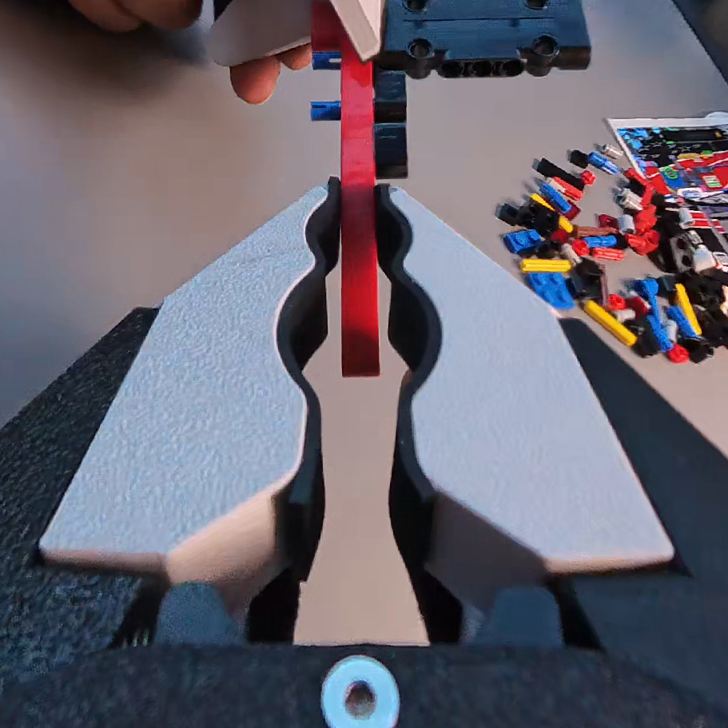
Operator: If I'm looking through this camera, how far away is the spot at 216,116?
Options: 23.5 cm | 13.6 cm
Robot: 23.5 cm
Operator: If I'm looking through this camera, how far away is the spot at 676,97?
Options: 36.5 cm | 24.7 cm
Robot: 36.5 cm
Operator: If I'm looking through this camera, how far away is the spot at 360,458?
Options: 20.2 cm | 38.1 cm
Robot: 20.2 cm
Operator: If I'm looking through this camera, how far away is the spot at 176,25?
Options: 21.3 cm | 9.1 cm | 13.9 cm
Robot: 21.3 cm
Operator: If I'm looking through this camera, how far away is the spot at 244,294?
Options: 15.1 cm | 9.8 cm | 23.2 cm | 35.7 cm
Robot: 9.8 cm
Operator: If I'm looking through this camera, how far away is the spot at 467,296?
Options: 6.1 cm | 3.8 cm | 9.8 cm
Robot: 9.8 cm
